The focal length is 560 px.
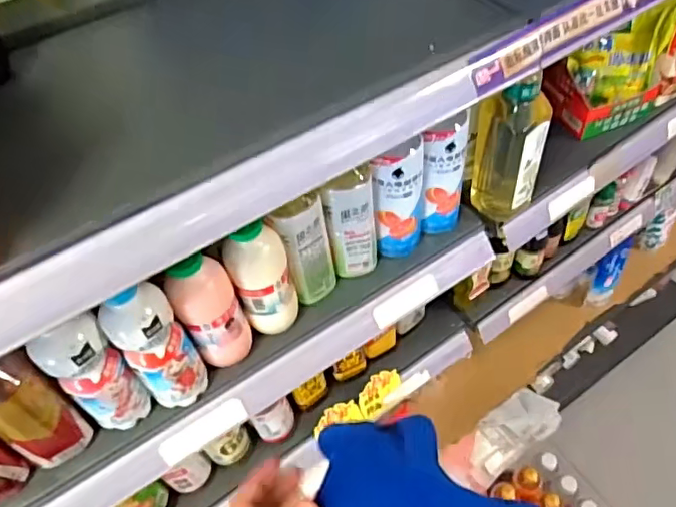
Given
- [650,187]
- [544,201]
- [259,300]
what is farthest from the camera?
[650,187]

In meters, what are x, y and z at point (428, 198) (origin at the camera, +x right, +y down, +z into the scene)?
(0.115, -0.069, 0.702)

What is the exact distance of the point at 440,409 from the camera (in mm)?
1144

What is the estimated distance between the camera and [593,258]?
3.582 ft

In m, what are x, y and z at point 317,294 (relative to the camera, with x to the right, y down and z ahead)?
(-0.024, 0.050, 0.688)

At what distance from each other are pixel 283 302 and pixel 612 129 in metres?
0.575

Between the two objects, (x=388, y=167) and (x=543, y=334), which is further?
(x=543, y=334)

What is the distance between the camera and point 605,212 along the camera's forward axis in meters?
1.027

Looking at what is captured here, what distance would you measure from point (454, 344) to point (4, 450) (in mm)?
658

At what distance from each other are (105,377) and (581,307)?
1052 mm

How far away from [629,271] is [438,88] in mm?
1059

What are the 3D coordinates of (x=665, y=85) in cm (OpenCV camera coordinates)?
(49.7, -25.5, 82.0)

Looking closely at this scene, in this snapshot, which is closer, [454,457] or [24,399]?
[24,399]

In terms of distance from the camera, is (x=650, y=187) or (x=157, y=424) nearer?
(x=157, y=424)

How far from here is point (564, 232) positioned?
0.992 metres

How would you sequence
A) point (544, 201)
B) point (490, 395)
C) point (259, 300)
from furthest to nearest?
point (490, 395) > point (544, 201) > point (259, 300)

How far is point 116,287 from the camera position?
1.382ft

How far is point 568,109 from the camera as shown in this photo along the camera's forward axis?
0.835 meters

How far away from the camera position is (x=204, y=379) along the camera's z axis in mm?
627

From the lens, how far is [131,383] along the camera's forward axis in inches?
22.85

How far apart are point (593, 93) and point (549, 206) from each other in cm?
20.3

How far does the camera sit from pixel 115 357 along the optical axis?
21.83 inches

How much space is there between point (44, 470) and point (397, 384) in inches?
20.05
